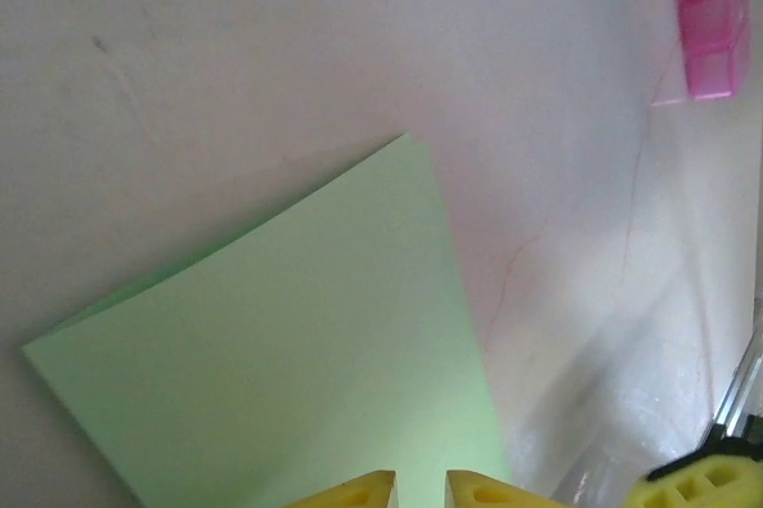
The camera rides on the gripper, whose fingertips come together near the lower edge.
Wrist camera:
- sideways alignment to the paper located at x=296, y=347: left by 2.8 centimeters
- sensor-to-paper located at x=296, y=347 distance: 11.3 centimeters
- Aim at the paper located at x=296, y=347 image vertical direction: up
